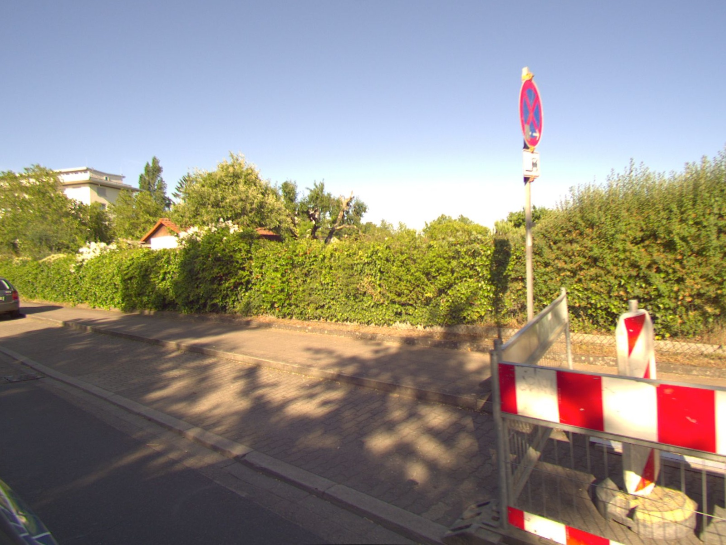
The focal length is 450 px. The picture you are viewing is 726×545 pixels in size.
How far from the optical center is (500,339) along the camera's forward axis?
6.58m

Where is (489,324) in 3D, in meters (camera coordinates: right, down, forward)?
(1.92, 0.76, 6.88)

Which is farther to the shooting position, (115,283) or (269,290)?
(115,283)

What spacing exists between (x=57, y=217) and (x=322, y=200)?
163 feet

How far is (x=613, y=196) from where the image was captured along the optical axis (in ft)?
18.8

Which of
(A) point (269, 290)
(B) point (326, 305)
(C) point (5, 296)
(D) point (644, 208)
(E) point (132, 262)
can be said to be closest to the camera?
(D) point (644, 208)

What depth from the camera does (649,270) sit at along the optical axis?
5384mm

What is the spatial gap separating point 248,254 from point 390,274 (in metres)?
4.14

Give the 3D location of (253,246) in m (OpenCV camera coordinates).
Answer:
(-2.53, -0.59, 10.51)

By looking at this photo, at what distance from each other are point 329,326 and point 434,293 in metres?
2.44

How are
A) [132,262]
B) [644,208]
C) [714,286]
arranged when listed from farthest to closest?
[132,262]
[644,208]
[714,286]

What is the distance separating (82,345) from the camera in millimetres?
9757

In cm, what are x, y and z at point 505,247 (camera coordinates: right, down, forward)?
(206, -35, 654)

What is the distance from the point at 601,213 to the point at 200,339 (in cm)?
728

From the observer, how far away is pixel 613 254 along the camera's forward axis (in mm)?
5572

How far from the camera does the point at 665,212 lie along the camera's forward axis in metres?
5.15

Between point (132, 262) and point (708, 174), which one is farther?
point (132, 262)

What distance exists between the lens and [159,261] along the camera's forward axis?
41.6 feet

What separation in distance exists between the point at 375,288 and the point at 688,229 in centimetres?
472

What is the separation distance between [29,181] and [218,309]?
211 feet

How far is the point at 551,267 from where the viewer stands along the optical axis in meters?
6.19

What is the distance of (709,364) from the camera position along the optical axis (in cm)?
481

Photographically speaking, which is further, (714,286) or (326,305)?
(326,305)
